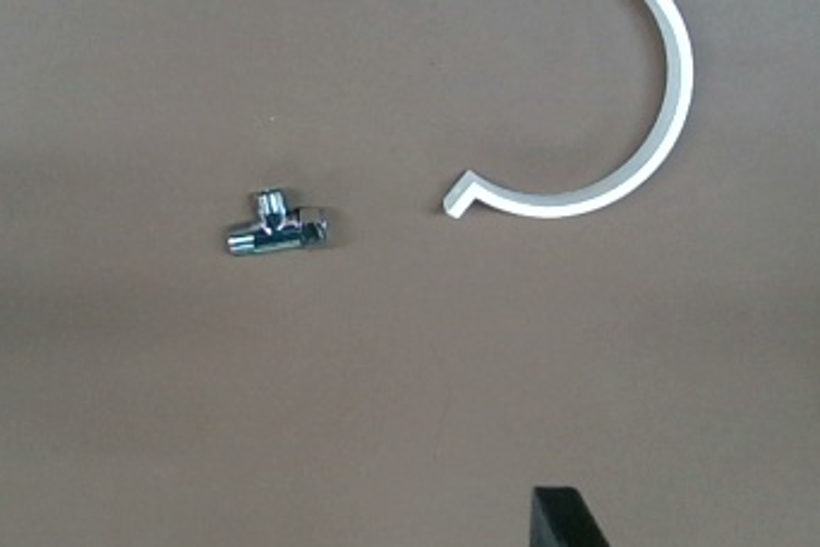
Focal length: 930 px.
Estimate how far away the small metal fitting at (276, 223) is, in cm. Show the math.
Actual span ≈ 3.6 cm
Edge pixels: (276, 190), (276, 250)
Apparent span = 250 − 190 = 60 px
Distance from the camera = focal length × actual span ÷ apparent span = 930 × 3.6 ÷ 60 = 55.8 cm
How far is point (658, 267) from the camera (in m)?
0.571
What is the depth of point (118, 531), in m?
0.611
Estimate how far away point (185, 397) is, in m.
0.592
